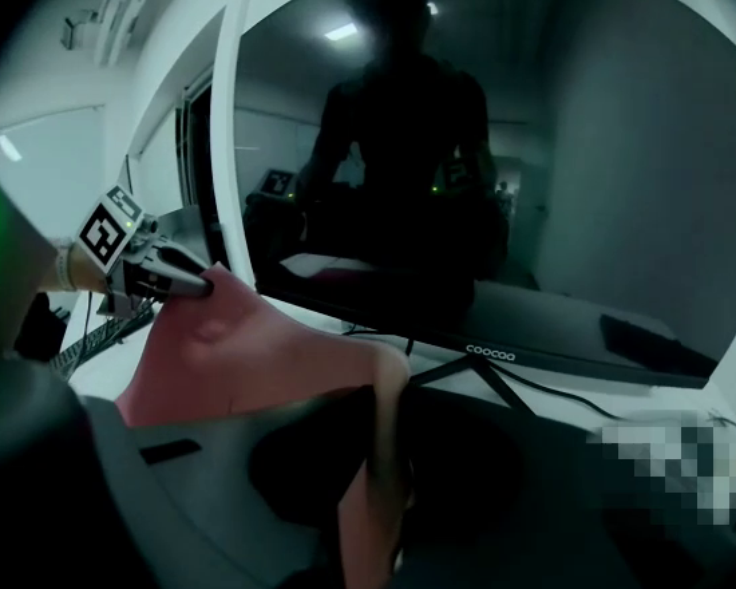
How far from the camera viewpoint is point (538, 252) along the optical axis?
110 millimetres

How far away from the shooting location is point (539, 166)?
8.8cm

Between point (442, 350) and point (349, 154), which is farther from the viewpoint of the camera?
point (442, 350)

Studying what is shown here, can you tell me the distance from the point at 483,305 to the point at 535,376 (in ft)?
0.666

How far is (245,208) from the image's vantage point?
0.758 feet

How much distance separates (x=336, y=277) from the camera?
204mm

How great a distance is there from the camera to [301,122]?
149mm

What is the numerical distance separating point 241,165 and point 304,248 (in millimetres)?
139

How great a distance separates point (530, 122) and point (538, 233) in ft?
0.244

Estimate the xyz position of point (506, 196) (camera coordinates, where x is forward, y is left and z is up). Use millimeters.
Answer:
(107, -90, 65)

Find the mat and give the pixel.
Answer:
(365,477)

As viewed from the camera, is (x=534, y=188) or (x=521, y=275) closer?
(x=534, y=188)

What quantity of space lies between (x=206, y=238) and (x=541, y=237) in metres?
0.806

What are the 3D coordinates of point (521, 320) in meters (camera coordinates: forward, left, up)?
(0.134, -0.122, -0.022)

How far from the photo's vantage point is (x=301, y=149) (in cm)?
16.1

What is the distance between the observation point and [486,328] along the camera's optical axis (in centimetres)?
15.1

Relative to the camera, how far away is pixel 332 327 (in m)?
0.381

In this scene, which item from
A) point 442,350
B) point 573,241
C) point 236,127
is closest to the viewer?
point 573,241
